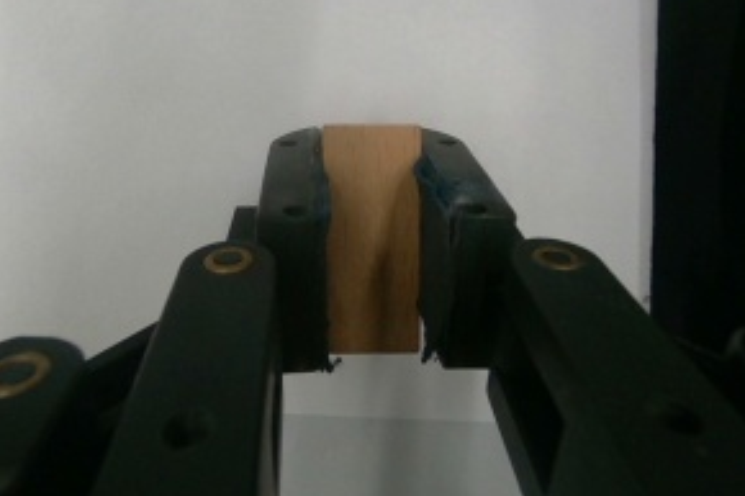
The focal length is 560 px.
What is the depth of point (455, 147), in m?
0.093
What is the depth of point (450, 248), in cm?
7.6
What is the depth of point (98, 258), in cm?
12.3
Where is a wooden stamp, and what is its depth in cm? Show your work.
Location: (371, 237)
Edge pixels: (371, 127), (371, 353)
Apparent span = 353 - 127 = 226 px
Real span ≈ 3.7 cm
Depth = focal length · real span / apparent span = 560 · 3.7 / 226 = 9.2 cm
